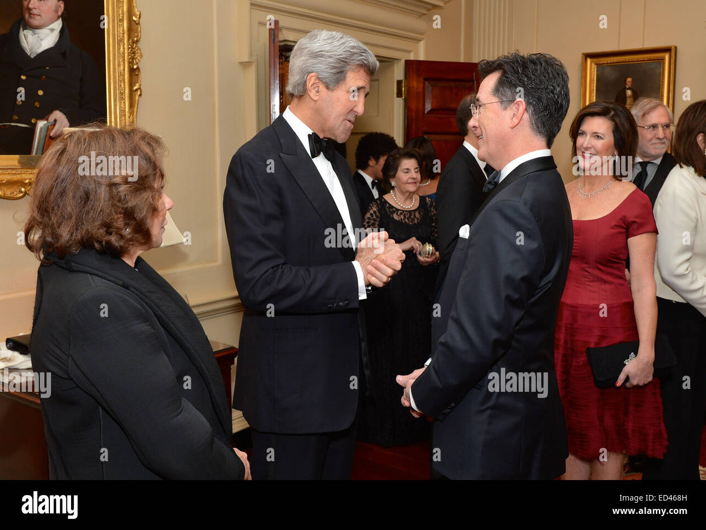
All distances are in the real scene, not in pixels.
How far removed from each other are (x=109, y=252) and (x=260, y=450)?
1043 mm

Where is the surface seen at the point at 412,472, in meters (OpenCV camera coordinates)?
(0.37, 1.30, 3.91)

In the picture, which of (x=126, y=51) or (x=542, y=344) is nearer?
(x=542, y=344)

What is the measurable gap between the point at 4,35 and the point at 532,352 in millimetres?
2680

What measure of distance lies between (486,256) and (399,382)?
53 cm

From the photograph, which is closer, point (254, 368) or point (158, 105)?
point (254, 368)

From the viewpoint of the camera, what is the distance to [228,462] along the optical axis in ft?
5.14

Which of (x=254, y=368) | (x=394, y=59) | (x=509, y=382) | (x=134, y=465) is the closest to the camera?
(x=134, y=465)

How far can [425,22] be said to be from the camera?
18.6 ft

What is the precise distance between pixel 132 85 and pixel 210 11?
2.69 feet

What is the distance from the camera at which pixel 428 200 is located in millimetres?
4514

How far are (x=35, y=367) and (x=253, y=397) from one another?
0.84 meters

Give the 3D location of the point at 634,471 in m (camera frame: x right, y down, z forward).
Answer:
(1.77, 1.29, 3.92)

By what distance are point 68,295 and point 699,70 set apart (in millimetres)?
5522

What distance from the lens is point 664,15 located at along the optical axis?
5400mm

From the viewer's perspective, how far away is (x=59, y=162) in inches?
54.8

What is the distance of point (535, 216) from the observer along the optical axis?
1677 mm

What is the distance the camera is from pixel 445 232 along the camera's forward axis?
3175mm

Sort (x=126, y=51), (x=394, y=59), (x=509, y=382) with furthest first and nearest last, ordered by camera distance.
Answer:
(x=394, y=59) > (x=126, y=51) > (x=509, y=382)

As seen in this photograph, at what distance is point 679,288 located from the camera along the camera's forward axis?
283 centimetres

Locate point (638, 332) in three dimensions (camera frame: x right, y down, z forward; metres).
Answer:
(1.22, 0.29, 2.66)

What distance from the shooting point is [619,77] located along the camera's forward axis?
5.62 meters

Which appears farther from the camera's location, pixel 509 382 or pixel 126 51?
pixel 126 51
